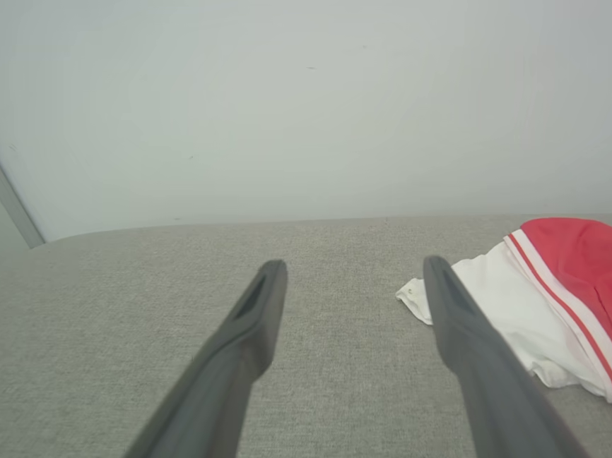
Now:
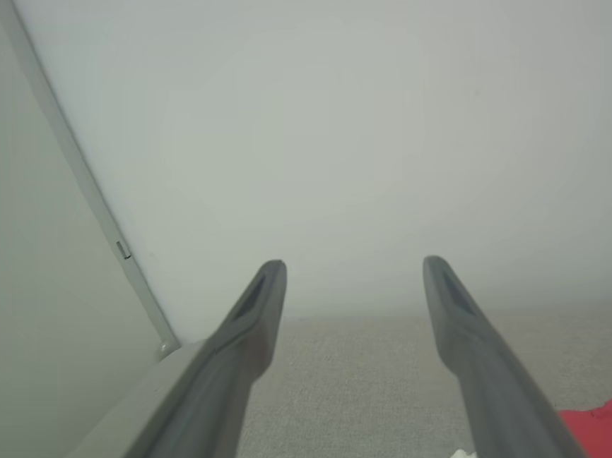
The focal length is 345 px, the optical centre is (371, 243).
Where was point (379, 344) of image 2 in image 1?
[253, 237]
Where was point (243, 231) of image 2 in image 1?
[120, 123]
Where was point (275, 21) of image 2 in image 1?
out of view
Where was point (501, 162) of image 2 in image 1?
[402, 70]
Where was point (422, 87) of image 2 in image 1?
out of view
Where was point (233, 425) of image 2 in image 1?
on the gripper
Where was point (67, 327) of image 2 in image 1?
out of view
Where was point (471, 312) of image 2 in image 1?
on the gripper
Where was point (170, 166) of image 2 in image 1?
[28, 34]
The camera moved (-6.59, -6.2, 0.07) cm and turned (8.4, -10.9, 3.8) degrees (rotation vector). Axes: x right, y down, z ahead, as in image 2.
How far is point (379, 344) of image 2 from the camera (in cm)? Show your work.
Match in image 1: (253, 237)
Lens distortion: small
Corrected for the turn = (253, 237) rotated by (-8.4, 10.9, -3.8) degrees = (323, 293)
Parallax in x = 323 - 379 = -56 px
Pixels from centre = 323 - 371 = -48 px
Depth = (focal length * move right - pixels from centre * move ahead) / parallax = (345 * (-6.59) - (-48) * 0.07) / (-56) = (-2273.55 - (-3.36)) / (-56) = -2270.19 / (-56) = 40.5 cm
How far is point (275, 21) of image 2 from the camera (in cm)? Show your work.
Match in image 1: out of view, so can't triangulate
Depth ≈ 47.8 cm
